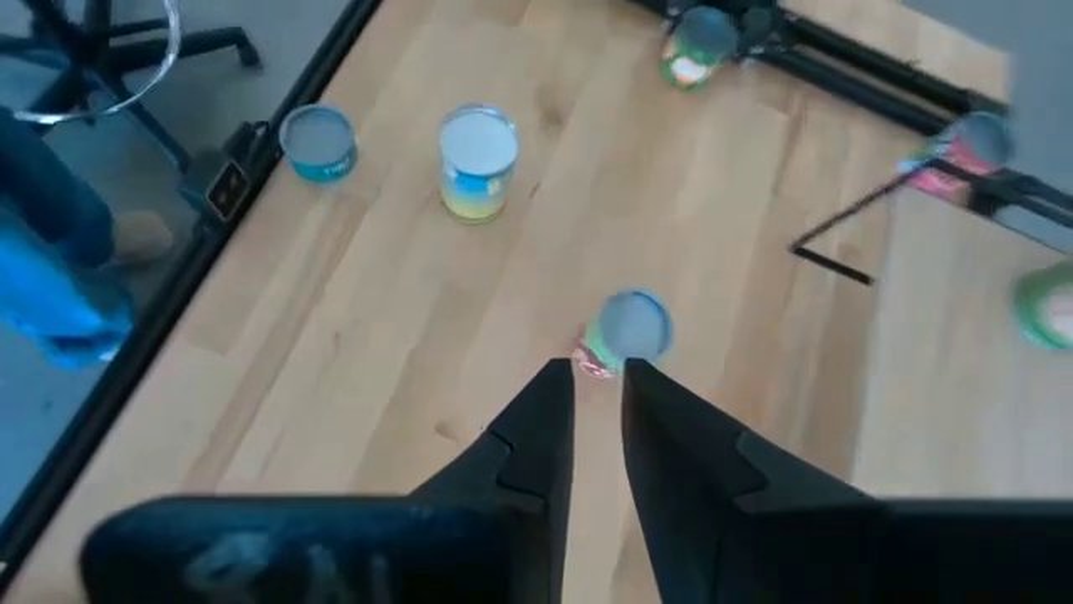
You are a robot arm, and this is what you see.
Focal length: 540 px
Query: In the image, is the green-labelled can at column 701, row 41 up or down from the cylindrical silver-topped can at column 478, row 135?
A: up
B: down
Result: A: up
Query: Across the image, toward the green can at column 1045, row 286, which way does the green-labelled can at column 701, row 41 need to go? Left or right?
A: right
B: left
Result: A: right
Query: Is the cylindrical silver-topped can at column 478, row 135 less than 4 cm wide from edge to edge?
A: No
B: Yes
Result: A: No
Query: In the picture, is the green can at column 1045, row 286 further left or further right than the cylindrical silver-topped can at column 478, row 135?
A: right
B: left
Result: A: right
